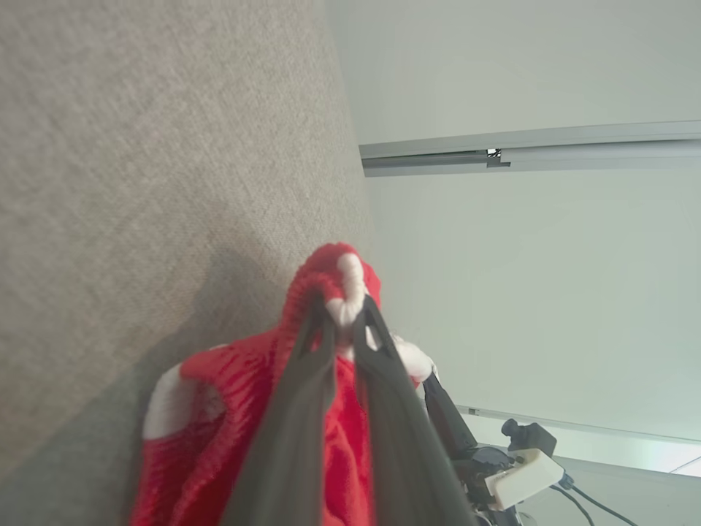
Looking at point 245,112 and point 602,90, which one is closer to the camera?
point 245,112

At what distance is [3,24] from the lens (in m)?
0.06

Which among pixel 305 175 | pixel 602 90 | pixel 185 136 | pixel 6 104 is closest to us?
pixel 6 104

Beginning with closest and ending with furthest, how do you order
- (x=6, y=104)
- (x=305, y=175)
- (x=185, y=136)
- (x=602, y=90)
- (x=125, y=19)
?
(x=6, y=104)
(x=125, y=19)
(x=185, y=136)
(x=305, y=175)
(x=602, y=90)

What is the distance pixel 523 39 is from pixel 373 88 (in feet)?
0.66

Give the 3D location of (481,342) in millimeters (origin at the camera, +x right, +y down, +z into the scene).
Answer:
(352, 216, 984)

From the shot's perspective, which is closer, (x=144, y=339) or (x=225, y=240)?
(x=144, y=339)

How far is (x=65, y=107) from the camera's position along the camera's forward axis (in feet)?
0.24

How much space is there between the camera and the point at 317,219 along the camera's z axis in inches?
8.52

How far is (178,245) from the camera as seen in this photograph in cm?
10.6

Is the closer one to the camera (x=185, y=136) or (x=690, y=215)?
(x=185, y=136)

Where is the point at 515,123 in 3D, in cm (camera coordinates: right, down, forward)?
(23.5, -20.0, 51.2)

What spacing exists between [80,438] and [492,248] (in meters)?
0.72

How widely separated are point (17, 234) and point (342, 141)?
0.24 metres

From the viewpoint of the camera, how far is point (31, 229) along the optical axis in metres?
0.07

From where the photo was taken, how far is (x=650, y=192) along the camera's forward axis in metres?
0.54

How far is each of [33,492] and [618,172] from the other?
0.68m

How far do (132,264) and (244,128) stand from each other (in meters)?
0.07

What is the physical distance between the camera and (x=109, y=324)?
0.286 ft

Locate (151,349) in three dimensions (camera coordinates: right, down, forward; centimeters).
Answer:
(-5.5, 2.4, 9.9)

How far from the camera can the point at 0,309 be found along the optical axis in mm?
66

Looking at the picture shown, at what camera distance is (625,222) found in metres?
0.59

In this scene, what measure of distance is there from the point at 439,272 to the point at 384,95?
16.28 inches
